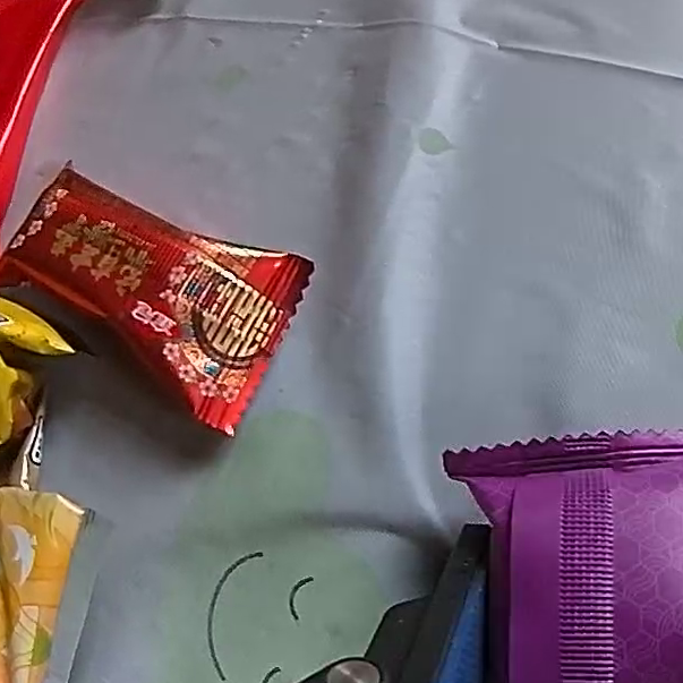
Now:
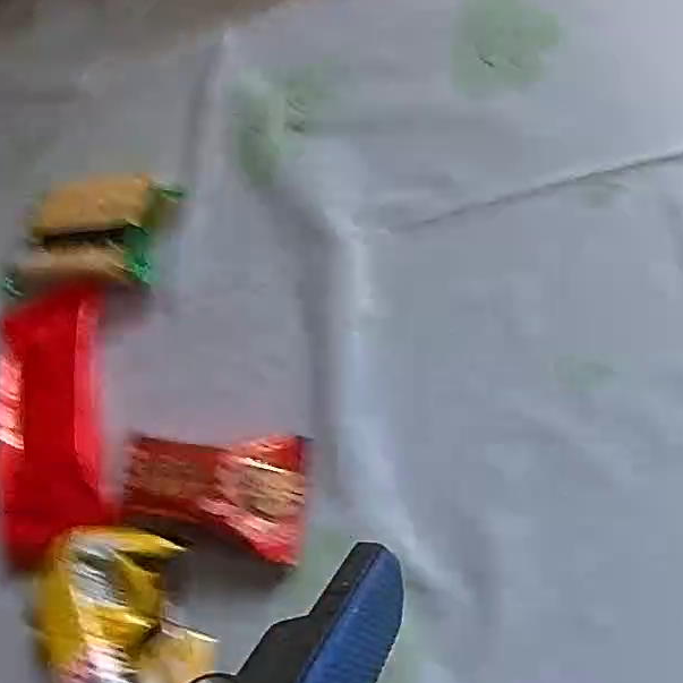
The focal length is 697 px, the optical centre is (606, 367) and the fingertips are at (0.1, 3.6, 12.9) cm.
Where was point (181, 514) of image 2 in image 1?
[88, 303]
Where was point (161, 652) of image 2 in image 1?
[4, 508]
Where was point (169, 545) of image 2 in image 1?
[57, 342]
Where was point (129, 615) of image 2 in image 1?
out of view
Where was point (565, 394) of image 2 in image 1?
[672, 344]
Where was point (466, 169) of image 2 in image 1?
[617, 23]
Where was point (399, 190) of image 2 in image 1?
[528, 11]
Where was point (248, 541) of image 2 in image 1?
[177, 382]
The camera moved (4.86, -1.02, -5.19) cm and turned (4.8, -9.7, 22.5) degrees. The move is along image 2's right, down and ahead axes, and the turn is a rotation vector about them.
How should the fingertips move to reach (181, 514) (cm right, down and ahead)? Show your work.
In image 1: (88, 303)
Lens distortion: significant, but it mostly cancels in the depth
With the camera's turn undone = (88, 303) rotated by (-4.8, 9.7, -22.5) degrees = (271, 526)
Disparity in x = 271 - 181 = 90 px
Pixels from centre = 271 - 606 = -335 px
Depth = (focal length * move right - pixels from centre * move ahead) / disparity = (697 * 4.86 - (-335) * (-5.19)) / 90 = (3387.42 - 1738.65) / 90 = 1648.77 / 90 = 18.3 cm
Right of the camera ~ -13.1 cm
Down from the camera ~ 4.6 cm
Offset = (right, down, depth) - fingertips = (-13.1, 4.6, 18.3) - (0.1, 3.6, 12.9) = (-13.2, 1.0, 5.4) cm
Is that point where the fingertips would close? no
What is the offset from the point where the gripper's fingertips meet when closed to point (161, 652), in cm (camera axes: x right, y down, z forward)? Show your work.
In image 1: (4, 508)
Lens distortion: significant, but it mostly cancels in the depth
With the camera's turn undone = (4, 508) rotated by (-4.8, 9.7, -22.5) degrees = (266, 732)
Disparity in x = 266 - 161 = 105 px
Pixels from centre = 266 - 606 = -340 px
Depth = (focal length * move right - pixels from centre * move ahead) / disparity = (697 * 4.86 - (-340) * (-5.19)) / 105 = (3387.42 - 1764.6) / 105 = 1622.82 / 105 = 15.5 cm
Right of the camera ~ -12.6 cm
Down from the camera ~ 8.1 cm
Offset = (right, down, depth) - fingertips = (-12.6, 8.1, 15.5) - (0.1, 3.6, 12.9) = (-12.7, 4.5, 2.6) cm
Is that point where the fingertips would close? no
